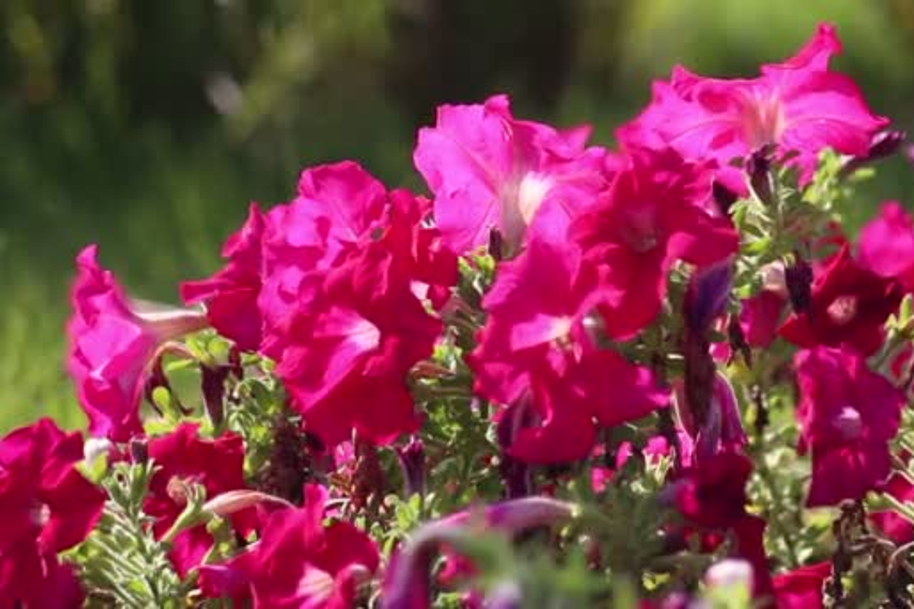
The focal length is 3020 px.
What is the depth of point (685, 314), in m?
0.969
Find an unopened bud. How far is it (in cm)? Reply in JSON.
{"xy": [241, 501], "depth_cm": 101.9}
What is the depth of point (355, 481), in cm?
102.4
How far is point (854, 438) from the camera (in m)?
1.014
